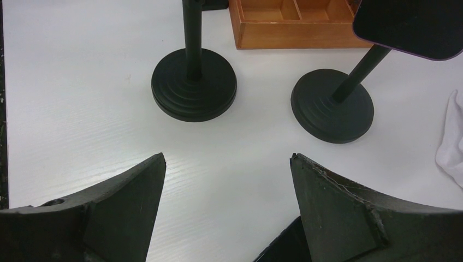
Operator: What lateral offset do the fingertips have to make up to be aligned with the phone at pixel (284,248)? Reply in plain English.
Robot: 56 mm right to line up with the phone at pixel (284,248).
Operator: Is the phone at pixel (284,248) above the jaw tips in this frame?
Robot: No.
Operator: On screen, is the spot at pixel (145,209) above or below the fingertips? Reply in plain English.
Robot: In the photo, the spot at pixel (145,209) is below the fingertips.
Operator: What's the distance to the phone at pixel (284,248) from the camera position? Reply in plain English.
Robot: I'd say 237 mm.
